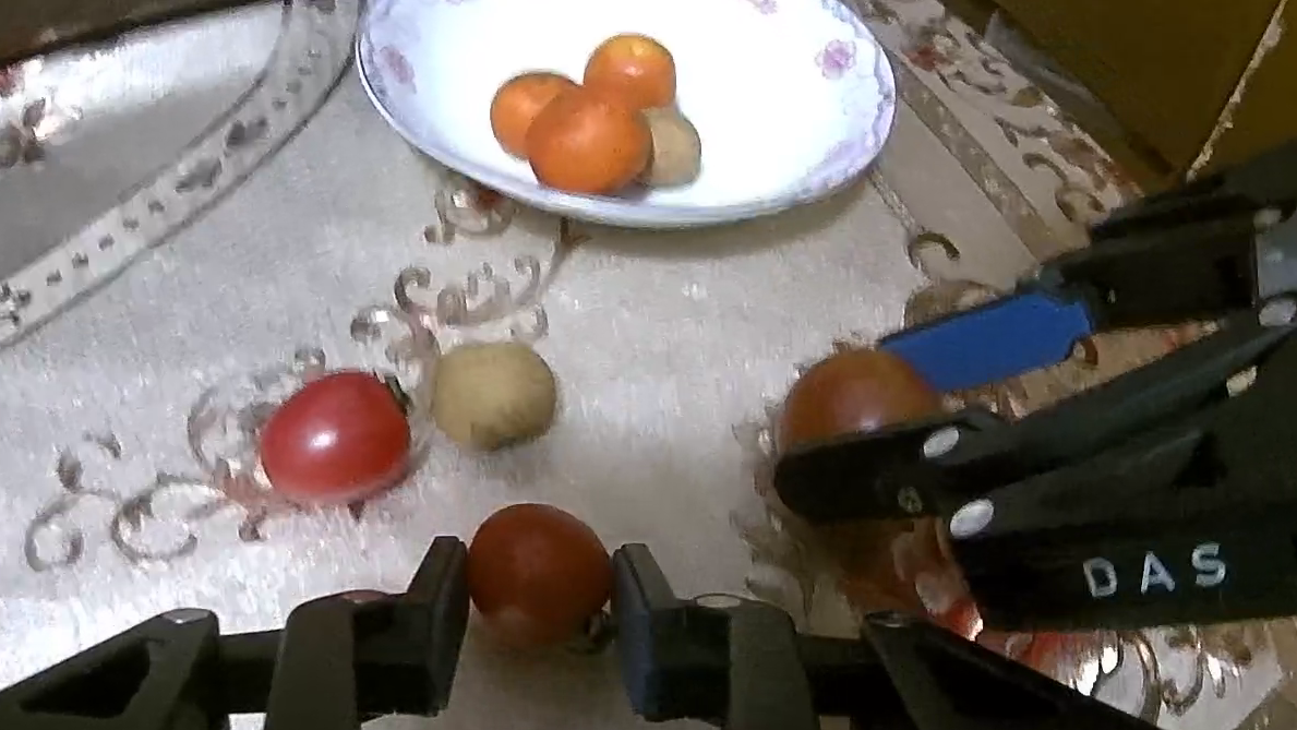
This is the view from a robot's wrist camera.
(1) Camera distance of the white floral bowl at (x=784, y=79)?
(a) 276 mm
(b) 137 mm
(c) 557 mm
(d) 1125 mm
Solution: a
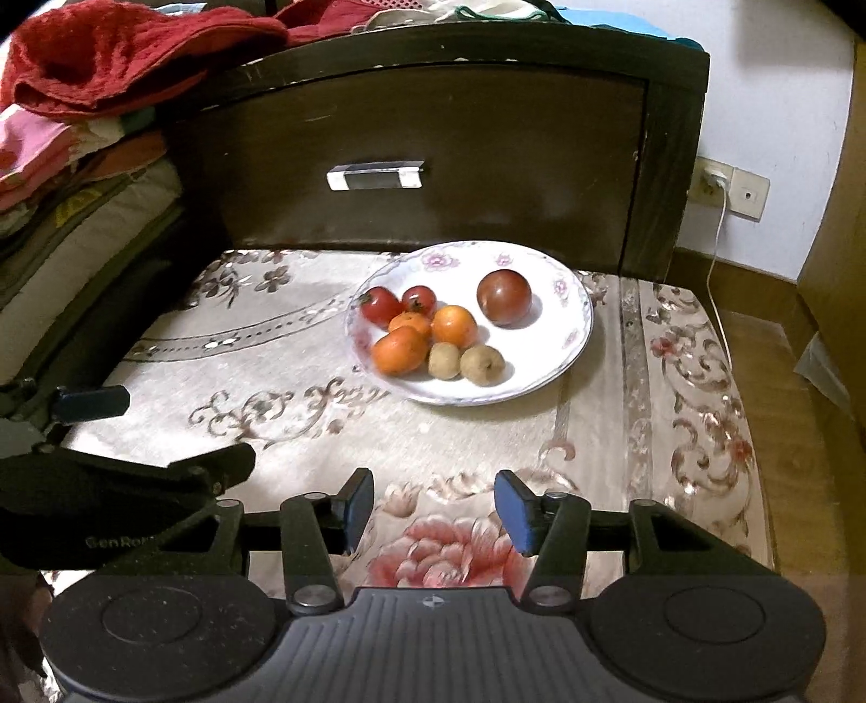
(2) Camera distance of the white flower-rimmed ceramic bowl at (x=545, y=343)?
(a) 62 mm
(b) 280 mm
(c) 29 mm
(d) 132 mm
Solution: b
